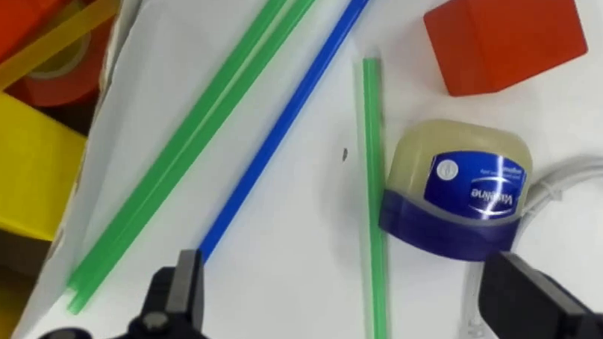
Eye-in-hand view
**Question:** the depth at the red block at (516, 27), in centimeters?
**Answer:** 25.9 centimeters

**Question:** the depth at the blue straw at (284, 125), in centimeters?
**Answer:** 29.4 centimeters

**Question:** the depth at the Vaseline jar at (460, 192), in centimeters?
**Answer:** 27.1 centimeters

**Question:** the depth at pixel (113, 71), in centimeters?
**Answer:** 18.9 centimeters

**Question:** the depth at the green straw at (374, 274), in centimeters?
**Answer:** 31.4 centimeters

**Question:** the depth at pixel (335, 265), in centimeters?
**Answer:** 31.0 centimeters

